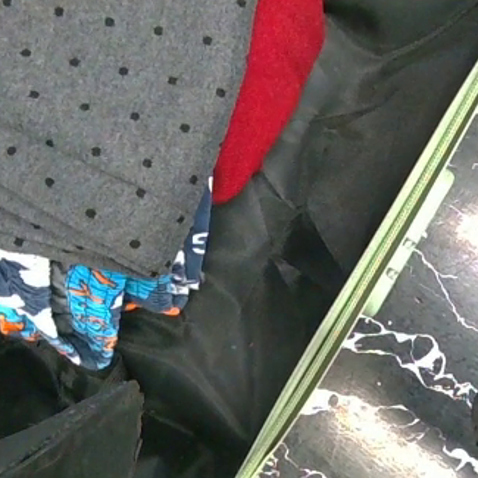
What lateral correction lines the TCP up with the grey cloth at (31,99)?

left: 11.7 centimeters

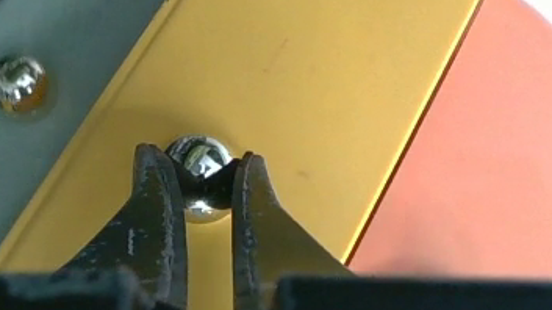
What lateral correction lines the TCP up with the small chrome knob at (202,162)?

left: 0.3 centimeters

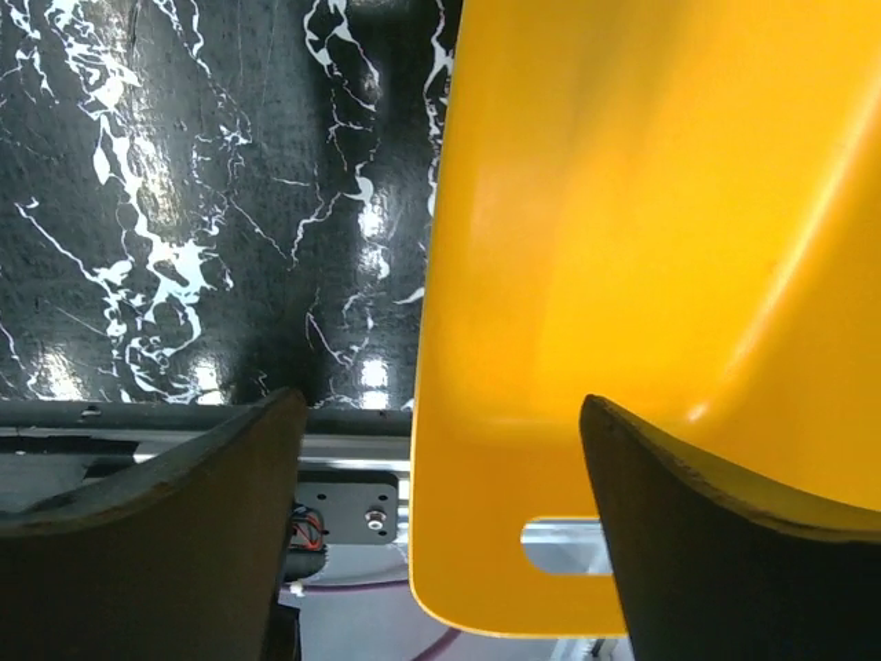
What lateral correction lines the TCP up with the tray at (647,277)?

right: 10.6 centimeters

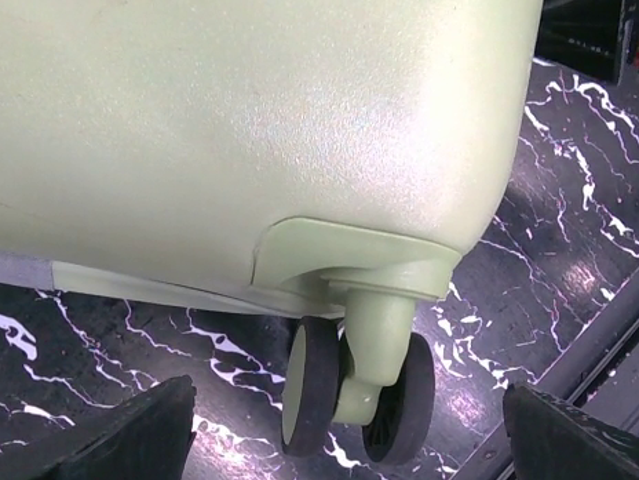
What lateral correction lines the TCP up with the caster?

right: 0.4 centimeters

